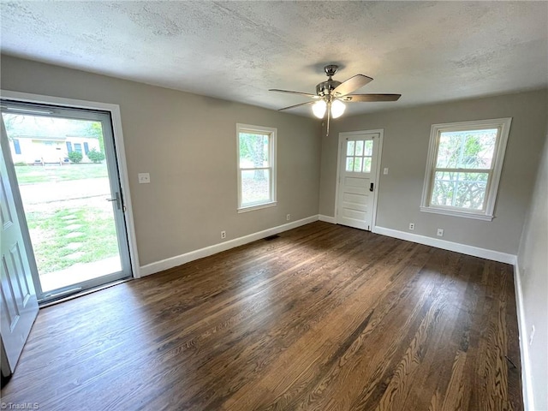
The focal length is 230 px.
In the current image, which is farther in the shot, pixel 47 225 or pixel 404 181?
pixel 404 181

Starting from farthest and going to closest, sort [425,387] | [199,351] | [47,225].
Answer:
[47,225] > [199,351] > [425,387]

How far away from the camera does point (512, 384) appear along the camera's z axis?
1.55 meters

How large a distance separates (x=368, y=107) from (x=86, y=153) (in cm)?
403

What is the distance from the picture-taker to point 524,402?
4.67ft

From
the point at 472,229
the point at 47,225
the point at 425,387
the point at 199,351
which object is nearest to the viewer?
the point at 425,387

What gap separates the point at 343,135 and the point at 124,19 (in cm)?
417

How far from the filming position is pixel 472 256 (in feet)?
11.6

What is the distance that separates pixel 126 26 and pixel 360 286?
10.5ft

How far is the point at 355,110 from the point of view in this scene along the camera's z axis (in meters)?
4.14

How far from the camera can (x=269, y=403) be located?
1.42 meters

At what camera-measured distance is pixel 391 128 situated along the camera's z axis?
4133 mm

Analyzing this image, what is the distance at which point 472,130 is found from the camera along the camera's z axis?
11.2 ft

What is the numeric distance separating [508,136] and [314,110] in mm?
2872

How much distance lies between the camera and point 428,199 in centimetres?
392

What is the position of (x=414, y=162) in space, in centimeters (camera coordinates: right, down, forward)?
(244, -75, 396)

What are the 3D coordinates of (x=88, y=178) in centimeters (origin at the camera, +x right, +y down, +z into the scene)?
(-202, -29, 248)

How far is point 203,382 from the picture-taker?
1556mm

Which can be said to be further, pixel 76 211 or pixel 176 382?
pixel 76 211

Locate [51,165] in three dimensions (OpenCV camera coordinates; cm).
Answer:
(-219, -39, 224)

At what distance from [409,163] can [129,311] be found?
4.57 meters

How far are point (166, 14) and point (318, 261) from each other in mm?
3114

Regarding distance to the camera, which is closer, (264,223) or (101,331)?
(101,331)
